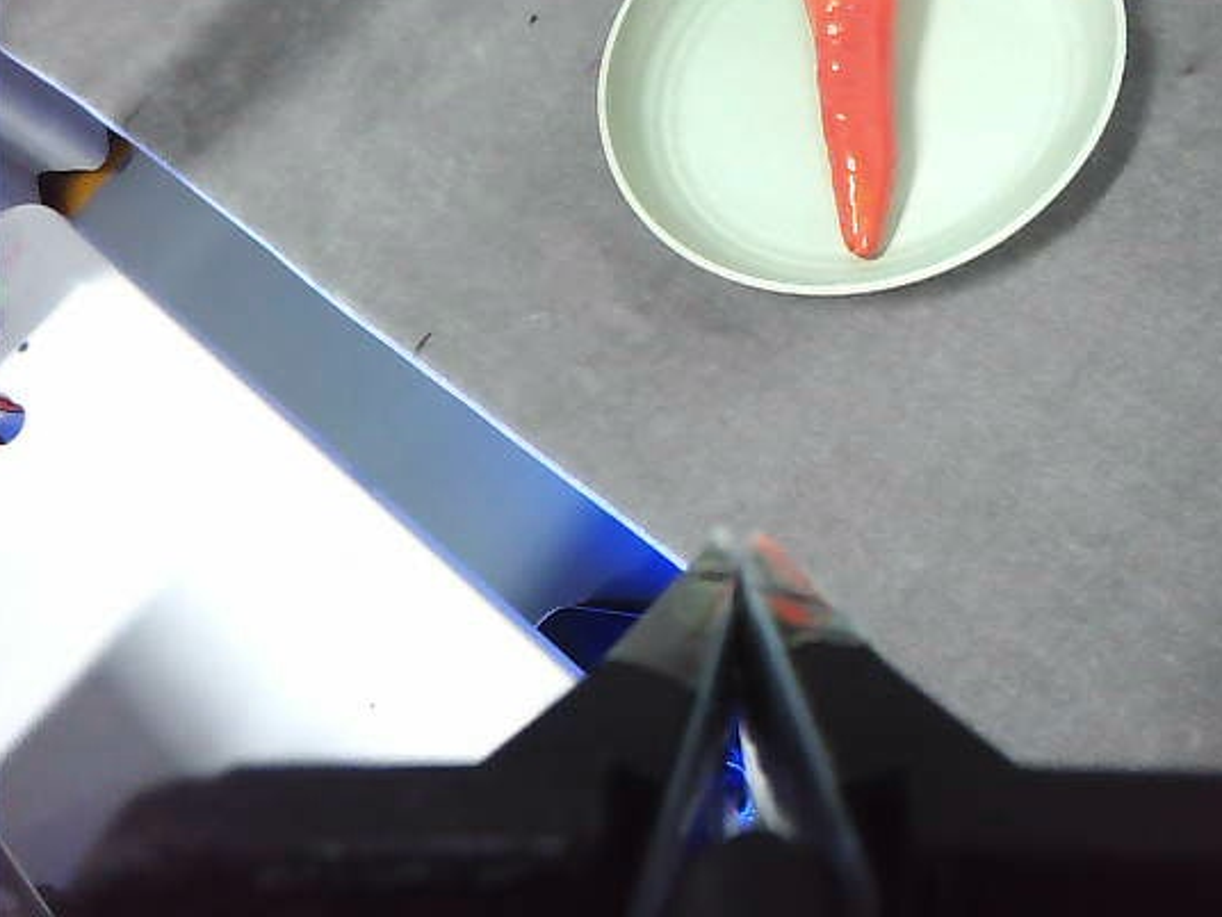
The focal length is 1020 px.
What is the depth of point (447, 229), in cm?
43.7
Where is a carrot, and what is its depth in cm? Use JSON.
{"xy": [849, 60], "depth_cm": 37.7}
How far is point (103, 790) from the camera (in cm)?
38.5
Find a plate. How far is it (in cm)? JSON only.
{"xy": [999, 76], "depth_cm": 39.5}
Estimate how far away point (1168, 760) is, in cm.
30.7
